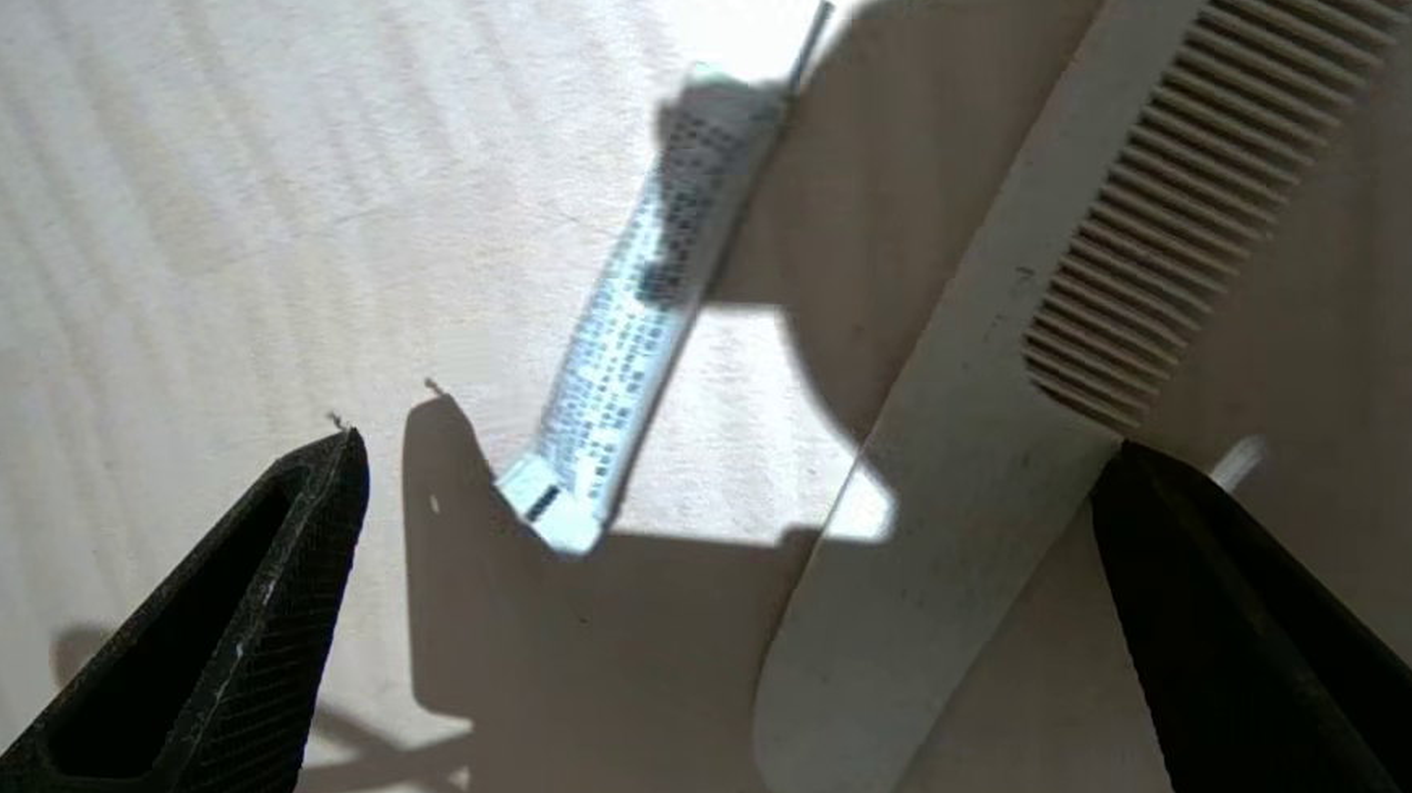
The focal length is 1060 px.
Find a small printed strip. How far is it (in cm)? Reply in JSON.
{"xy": [646, 306], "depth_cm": 12.5}
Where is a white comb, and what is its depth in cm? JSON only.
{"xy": [985, 403], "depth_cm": 12.0}
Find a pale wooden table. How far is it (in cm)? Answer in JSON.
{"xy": [15, 209], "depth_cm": 15.0}
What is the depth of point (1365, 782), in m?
0.08
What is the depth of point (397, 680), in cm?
15.7
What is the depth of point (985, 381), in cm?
11.9
